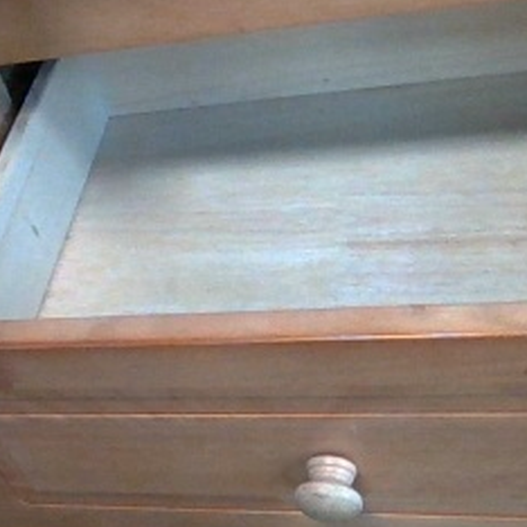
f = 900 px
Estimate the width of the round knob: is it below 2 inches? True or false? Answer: True.
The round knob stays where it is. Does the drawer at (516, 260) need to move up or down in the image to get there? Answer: down
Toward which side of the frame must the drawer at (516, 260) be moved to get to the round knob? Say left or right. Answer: left
